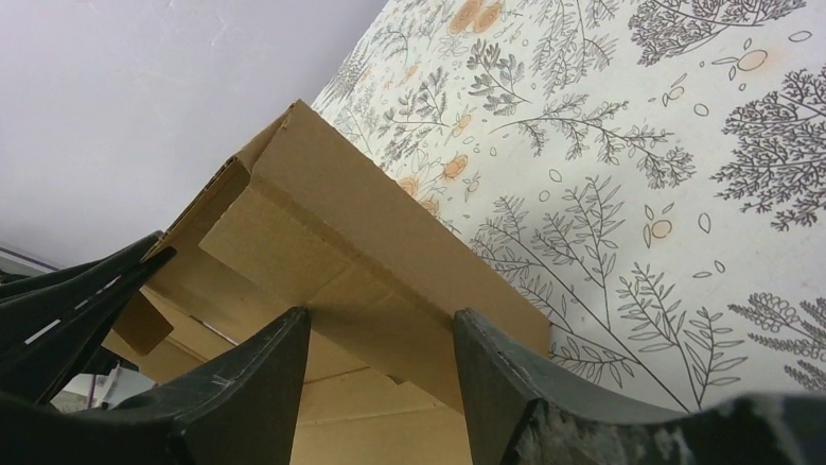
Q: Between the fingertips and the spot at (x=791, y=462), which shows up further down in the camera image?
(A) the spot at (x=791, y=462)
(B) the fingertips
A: (A)
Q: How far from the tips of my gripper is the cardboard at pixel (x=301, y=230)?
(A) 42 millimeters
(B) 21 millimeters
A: (A)
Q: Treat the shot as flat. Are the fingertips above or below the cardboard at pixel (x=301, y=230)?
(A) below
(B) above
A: (A)
